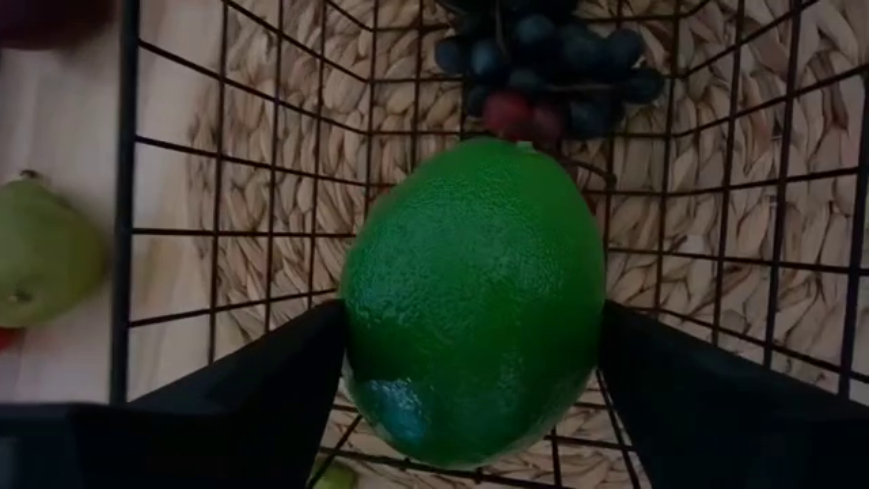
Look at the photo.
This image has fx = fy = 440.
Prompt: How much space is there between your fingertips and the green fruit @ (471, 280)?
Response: About 0.026 m.

